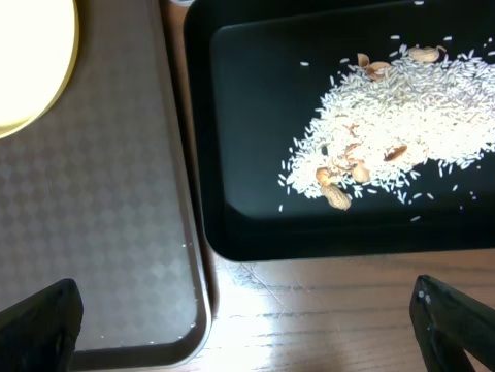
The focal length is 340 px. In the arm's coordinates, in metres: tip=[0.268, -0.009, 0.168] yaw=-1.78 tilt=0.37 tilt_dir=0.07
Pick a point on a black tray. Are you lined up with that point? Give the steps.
Black tray: pixel (250, 36)
Going straight down, the gripper lands at: (264, 212)
Gap right in the image: about -0.013 m
Gap up in the image: about 0.138 m
Image right, in the arm's axes = (cos(yaw), sin(yaw)) = (cos(-1.78), sin(-1.78)) = (-0.208, -0.978)
Image up, in the arm's axes = (-sin(yaw), cos(yaw)) = (0.978, -0.208)
Move = gap right * image right + gap up * image up = -0.013 * (-0.208, -0.978) + 0.138 * (0.978, -0.208) = (0.138, -0.016) m
New position = tip + move = (0.268, -0.009) + (0.138, -0.016) = (0.406, -0.025) m
Distance to move = sqrt(0.138^2 + (-0.016)^2) = 0.139 m
Lined up (within 0.02 m)? 0.139 >= 0.02, so no
